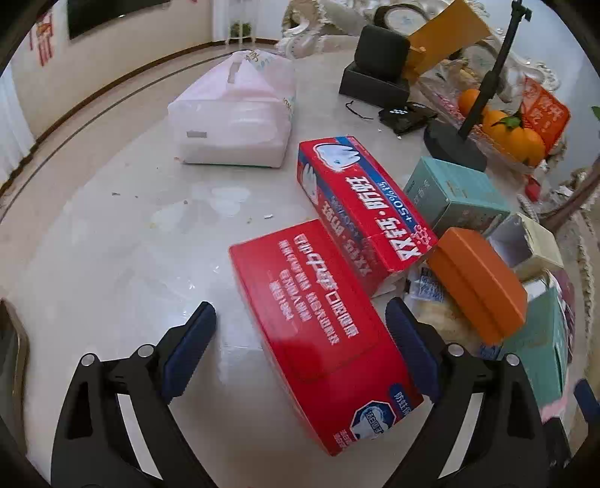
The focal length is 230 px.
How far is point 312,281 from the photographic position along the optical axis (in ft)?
0.31

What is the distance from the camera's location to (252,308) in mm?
87

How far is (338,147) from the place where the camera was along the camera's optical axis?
0.483ft

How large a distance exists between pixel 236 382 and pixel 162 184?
6.02 inches

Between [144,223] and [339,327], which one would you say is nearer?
[339,327]

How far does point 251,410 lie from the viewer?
9.2 centimetres

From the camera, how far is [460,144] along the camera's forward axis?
231mm

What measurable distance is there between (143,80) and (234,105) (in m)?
2.65

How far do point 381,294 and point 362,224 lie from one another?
0.05m

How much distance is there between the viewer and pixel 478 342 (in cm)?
10.4

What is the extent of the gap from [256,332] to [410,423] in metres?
0.11

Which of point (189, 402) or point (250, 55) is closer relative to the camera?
point (189, 402)

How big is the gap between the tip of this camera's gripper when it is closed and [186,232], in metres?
0.09

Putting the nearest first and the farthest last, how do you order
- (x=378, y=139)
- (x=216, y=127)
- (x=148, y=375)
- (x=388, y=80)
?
(x=148, y=375) → (x=216, y=127) → (x=378, y=139) → (x=388, y=80)

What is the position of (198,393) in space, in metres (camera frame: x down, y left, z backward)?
(0.078, 0.052, -0.092)

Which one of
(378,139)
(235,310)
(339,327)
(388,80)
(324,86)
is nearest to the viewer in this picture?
(339,327)

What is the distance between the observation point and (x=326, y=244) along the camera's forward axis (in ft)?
0.35

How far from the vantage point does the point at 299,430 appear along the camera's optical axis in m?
0.09

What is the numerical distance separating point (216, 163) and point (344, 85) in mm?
229

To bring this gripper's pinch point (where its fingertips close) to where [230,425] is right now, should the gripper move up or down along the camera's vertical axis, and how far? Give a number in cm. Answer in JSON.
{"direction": "down", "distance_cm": 5.7}

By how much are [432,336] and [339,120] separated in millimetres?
242

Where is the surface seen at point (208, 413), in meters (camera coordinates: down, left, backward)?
(0.087, 0.047, -0.087)

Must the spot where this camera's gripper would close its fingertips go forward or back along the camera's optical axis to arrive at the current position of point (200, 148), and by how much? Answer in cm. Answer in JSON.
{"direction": "forward", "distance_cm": 2.7}

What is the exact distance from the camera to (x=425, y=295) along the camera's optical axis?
0.396ft

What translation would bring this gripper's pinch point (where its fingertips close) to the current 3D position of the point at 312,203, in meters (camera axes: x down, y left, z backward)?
(-0.063, -0.010, -0.030)

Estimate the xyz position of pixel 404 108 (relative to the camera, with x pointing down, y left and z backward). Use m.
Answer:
(-0.193, -0.150, -0.263)

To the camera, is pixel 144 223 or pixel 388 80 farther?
pixel 388 80
